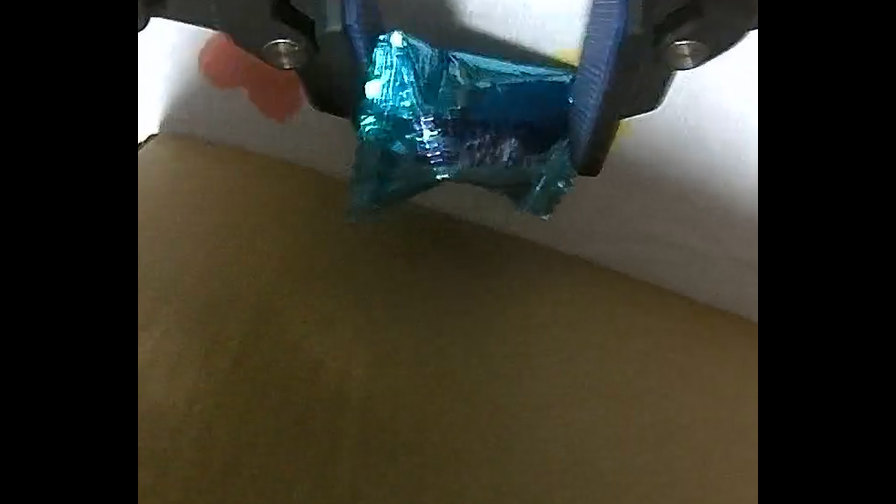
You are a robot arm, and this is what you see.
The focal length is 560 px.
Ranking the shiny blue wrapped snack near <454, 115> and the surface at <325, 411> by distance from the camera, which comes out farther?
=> the shiny blue wrapped snack near <454, 115>
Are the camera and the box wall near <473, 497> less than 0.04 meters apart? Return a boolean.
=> false
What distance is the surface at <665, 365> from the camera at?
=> approx. 0.118 meters
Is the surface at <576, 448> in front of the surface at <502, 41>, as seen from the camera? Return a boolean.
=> true
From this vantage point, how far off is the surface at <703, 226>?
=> approx. 0.146 meters
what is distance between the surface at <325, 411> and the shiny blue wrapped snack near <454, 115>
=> approx. 0.065 meters
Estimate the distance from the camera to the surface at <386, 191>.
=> approx. 0.119 meters
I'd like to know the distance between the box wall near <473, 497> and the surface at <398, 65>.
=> approx. 0.077 meters
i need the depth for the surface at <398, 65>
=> approx. 0.102 meters
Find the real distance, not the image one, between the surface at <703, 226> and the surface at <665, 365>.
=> approx. 0.048 meters
